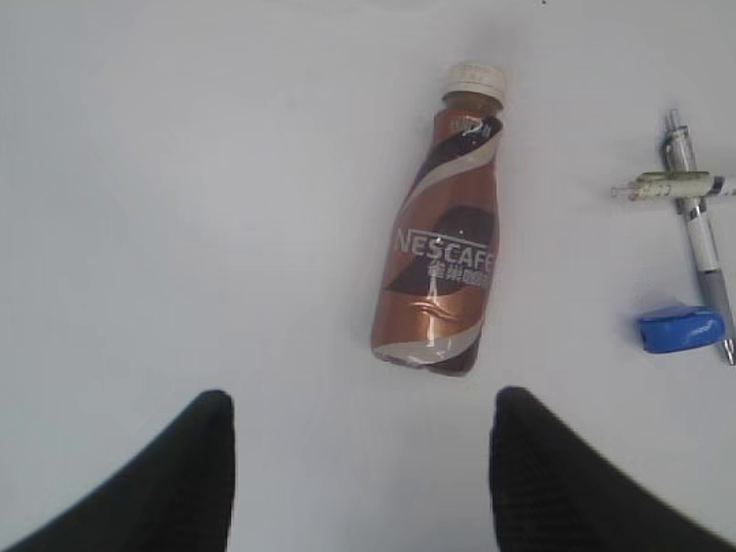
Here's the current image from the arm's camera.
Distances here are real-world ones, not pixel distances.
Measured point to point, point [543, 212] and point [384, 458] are 17.1 centimetres apart.
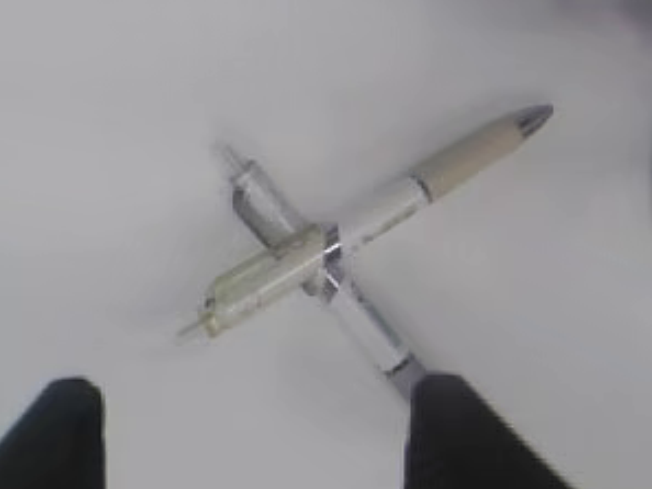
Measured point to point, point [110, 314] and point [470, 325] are 12.2 centimetres apart.
